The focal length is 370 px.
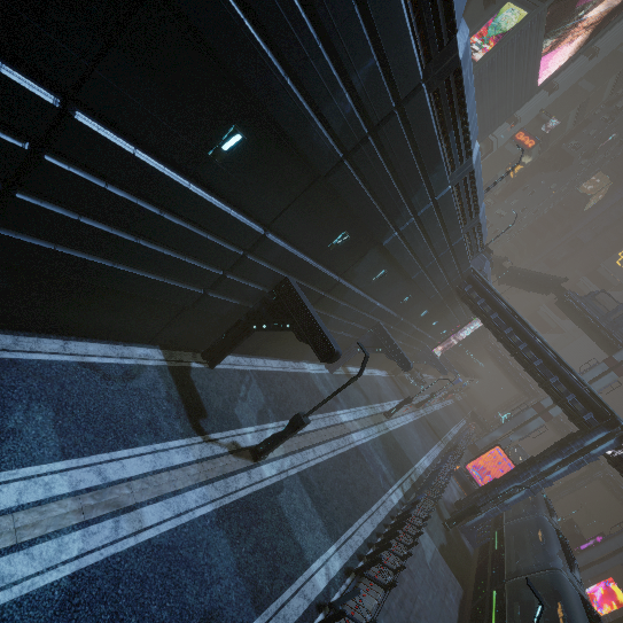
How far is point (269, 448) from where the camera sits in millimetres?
13085

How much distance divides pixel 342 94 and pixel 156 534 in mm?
11412

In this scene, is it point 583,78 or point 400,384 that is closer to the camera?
point 400,384

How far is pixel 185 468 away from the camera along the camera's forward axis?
1070 centimetres

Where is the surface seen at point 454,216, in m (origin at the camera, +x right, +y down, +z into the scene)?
(6.88, -4.58, 17.60)

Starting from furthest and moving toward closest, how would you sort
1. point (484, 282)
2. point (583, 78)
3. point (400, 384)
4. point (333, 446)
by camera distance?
point (583, 78), point (400, 384), point (484, 282), point (333, 446)

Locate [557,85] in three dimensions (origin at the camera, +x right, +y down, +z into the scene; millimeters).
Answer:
(33950, -31297, 50599)

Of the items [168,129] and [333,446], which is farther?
[333,446]

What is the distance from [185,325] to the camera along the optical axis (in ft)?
43.5

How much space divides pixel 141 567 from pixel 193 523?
5.81 feet

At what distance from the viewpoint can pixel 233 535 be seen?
10.5 meters

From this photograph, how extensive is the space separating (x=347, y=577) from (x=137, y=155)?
47.9ft

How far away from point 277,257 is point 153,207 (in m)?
4.82

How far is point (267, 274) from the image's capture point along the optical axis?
1310 cm

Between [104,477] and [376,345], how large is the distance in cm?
1805

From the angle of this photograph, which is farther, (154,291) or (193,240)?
(154,291)

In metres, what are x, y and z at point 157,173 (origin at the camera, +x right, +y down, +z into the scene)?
(-3.30, -2.96, 7.82)

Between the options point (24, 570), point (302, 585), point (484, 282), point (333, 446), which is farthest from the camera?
point (484, 282)

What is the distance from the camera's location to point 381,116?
9.94m

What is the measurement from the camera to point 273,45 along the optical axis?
704cm

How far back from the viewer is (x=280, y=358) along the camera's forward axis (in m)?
20.9

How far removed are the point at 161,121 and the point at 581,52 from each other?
135ft

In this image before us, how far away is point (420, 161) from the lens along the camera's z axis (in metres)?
12.7
